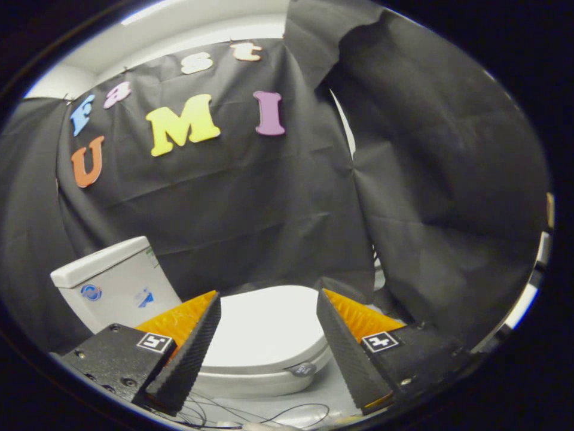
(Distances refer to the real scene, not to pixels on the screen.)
Pixel (259, 154) and pixel (255, 180) are 17.2 centimeters apart.
From the lens, pixel (259, 154) is about 101.3 centimeters away.
In this image, the depth of pixel (133, 146) is roughly 78.7 centimeters.
